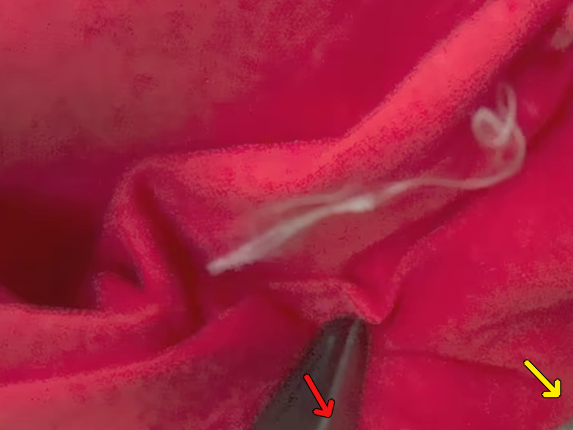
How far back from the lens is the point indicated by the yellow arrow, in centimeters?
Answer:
I'd say 9.5 centimeters.
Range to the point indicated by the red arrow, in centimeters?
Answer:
That's 7.9 centimeters.
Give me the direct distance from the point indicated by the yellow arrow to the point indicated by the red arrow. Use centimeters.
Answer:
Around 4.2 centimeters.
